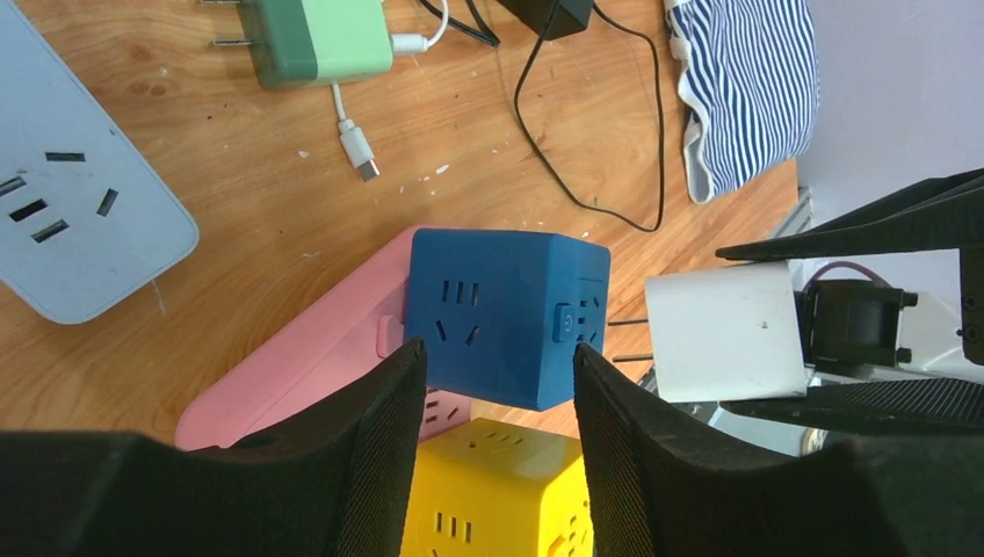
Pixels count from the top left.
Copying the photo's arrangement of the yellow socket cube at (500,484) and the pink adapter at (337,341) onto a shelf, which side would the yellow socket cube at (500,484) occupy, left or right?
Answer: Right.
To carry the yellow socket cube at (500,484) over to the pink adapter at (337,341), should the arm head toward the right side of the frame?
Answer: No.
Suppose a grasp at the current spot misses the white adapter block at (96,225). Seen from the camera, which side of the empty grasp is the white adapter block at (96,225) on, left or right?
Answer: Left.
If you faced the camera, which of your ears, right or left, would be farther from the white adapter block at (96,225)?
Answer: Left.
